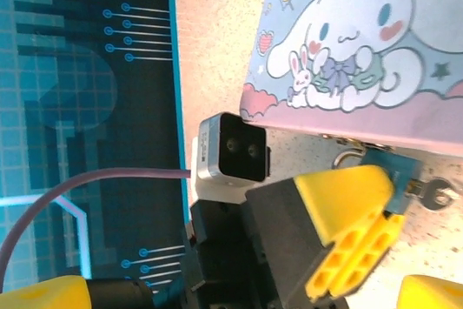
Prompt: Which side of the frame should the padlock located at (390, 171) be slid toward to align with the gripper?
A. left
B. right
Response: A.

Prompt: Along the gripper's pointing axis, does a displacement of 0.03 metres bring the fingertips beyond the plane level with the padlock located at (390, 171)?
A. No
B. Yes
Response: A.

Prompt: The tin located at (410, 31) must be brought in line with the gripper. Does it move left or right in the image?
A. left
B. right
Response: A.

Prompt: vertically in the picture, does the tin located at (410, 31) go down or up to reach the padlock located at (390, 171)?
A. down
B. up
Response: A.

